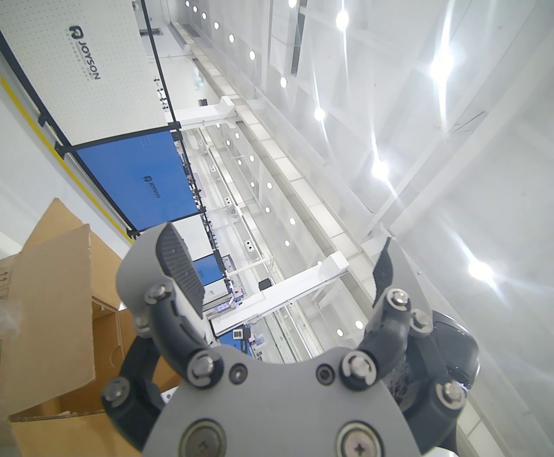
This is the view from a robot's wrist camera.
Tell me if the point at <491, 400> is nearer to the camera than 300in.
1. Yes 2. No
1

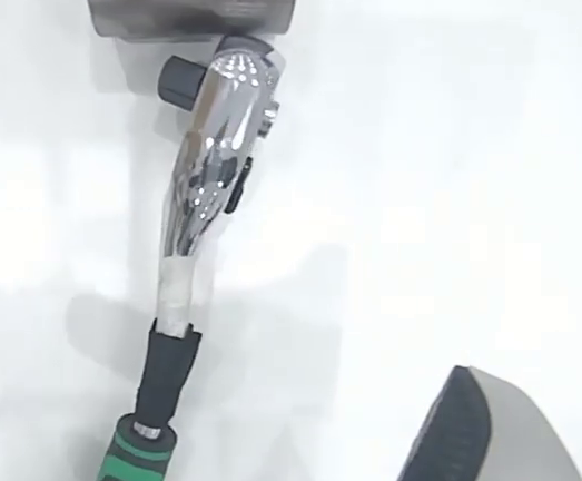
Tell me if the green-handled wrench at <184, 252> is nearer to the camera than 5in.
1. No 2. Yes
1

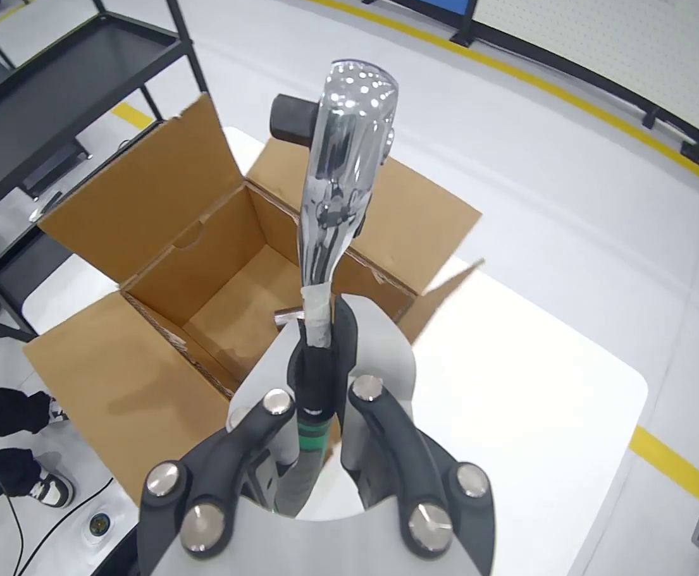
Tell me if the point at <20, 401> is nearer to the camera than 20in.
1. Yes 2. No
2

